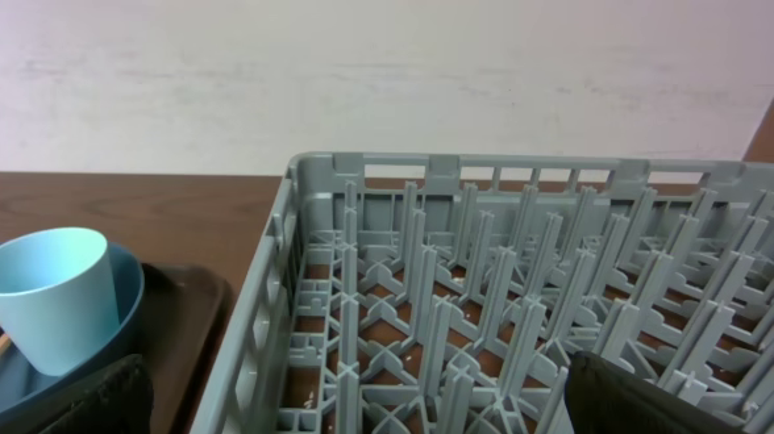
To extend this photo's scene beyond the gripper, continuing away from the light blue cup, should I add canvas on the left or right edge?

right

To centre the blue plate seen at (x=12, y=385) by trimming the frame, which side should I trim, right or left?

right

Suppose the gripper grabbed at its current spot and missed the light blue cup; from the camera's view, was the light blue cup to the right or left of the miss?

left

